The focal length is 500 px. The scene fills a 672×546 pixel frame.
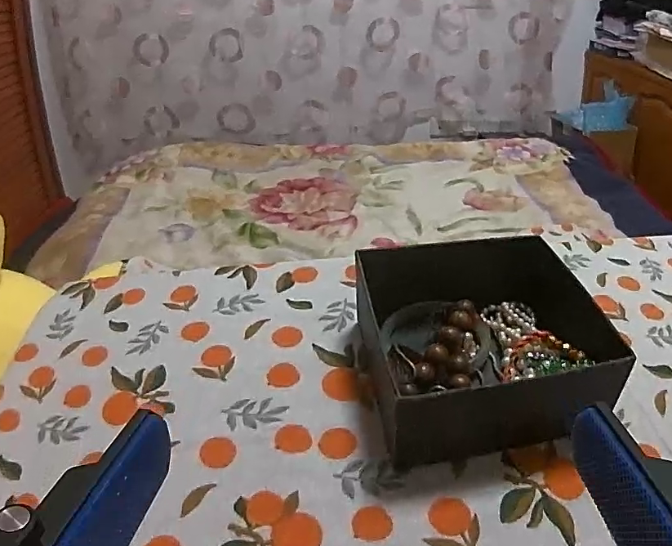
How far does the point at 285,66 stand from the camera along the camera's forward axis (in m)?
1.969

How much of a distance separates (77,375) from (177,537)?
14.9 cm

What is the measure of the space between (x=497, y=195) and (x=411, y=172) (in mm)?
246

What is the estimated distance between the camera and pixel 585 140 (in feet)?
4.753

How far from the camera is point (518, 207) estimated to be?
1.115 metres

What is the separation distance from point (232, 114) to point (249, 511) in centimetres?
203.3

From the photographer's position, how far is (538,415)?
23.2 centimetres

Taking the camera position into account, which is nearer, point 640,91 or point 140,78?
point 640,91

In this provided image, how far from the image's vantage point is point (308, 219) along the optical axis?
3.621ft

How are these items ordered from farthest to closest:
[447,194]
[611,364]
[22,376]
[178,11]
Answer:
[178,11], [447,194], [22,376], [611,364]

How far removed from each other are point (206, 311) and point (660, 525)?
33.6 cm

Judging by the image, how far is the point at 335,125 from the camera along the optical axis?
2.127m

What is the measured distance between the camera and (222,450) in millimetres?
258

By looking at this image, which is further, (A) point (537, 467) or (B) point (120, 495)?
(A) point (537, 467)

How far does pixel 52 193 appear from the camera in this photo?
117.4 cm

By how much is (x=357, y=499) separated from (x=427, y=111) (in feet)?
6.881

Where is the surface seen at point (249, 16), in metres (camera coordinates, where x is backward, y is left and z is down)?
(-1.842, 0.368, -1.040)

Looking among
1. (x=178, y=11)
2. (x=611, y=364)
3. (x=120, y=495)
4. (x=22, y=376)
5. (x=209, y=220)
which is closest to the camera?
(x=120, y=495)

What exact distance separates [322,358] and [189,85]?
6.416 ft

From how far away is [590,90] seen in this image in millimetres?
2005

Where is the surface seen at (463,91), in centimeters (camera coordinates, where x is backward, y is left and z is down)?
(-206.5, -55.4, -80.0)

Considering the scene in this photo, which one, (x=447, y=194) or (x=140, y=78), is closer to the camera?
(x=447, y=194)

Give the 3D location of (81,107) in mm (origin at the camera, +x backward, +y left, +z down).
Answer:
(-1952, 1148, -728)
